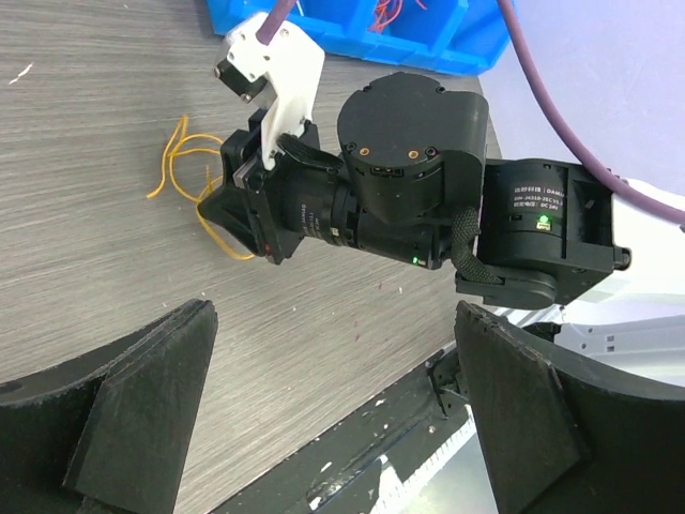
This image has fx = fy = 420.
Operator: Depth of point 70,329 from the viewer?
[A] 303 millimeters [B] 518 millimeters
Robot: A
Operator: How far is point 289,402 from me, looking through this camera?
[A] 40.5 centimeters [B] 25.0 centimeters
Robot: A
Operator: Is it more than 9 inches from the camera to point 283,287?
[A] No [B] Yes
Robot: B
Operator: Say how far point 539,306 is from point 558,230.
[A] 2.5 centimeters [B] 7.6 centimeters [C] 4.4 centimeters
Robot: C
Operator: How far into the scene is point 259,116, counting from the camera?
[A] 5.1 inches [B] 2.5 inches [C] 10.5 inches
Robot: C
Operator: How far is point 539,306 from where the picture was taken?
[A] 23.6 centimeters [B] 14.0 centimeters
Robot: A
